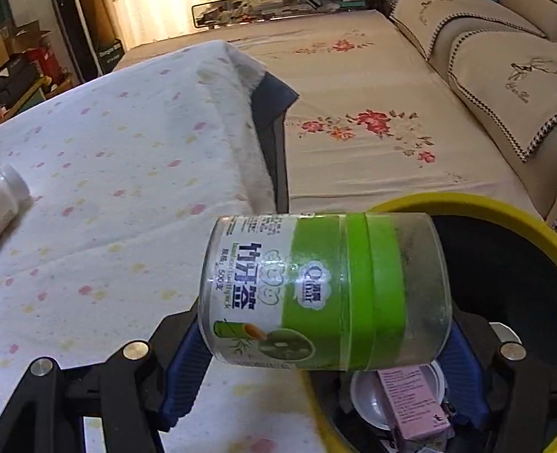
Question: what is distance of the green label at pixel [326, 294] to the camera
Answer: 90mm.

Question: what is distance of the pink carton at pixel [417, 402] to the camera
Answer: 241mm.

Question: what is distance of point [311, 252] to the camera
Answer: 96mm.

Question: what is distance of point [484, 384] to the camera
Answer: 63mm.

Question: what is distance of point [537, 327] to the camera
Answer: 225mm.

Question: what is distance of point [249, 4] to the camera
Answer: 2043mm.

